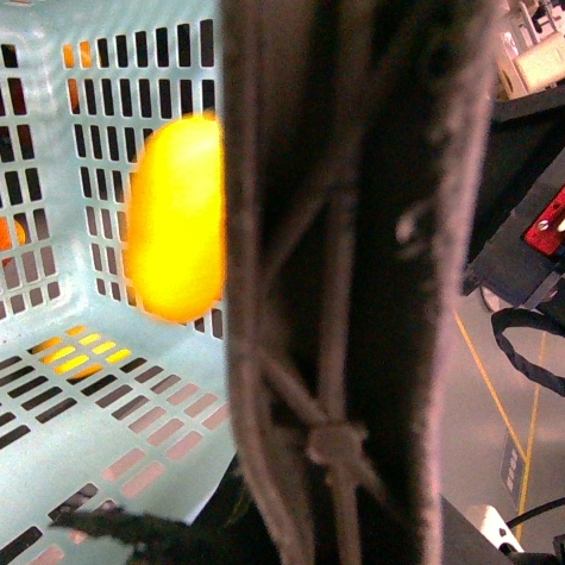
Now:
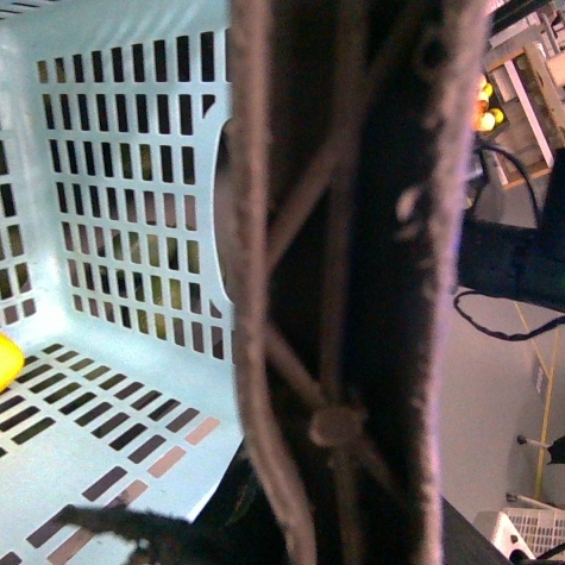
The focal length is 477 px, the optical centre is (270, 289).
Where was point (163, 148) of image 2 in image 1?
moved
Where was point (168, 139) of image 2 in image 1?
moved
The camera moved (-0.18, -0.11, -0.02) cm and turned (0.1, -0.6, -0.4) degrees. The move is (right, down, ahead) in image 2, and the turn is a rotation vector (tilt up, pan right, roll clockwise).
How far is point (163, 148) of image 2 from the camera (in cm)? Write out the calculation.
Match in image 1: it moved, so can't triangulate
Depth by eye ≈ 27.3 cm
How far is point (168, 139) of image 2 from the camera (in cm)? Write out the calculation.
Match in image 1: it moved, so can't triangulate
Depth by eye ≈ 26.9 cm
